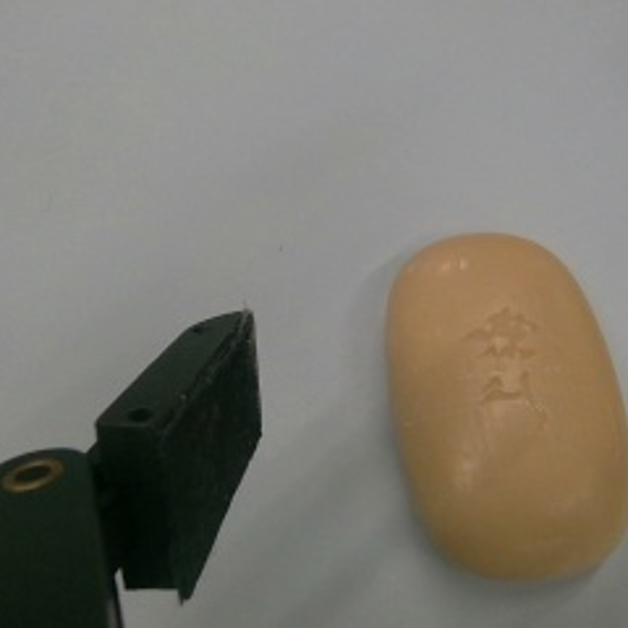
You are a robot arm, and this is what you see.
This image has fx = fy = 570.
the soap bar at 511,430 measured length = 3.5 inches
the soap bar at 511,430 width, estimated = 2.1 inches
